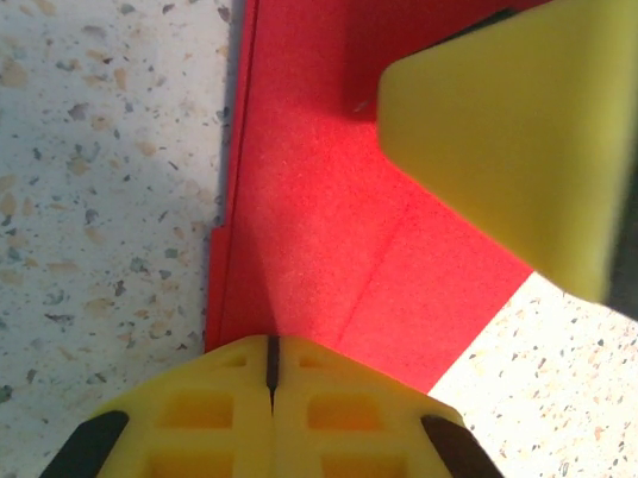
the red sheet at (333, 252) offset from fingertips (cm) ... right: 1.2; up: 1.9; forward: 1.1
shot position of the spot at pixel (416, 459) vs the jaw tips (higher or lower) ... lower
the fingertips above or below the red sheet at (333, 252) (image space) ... below
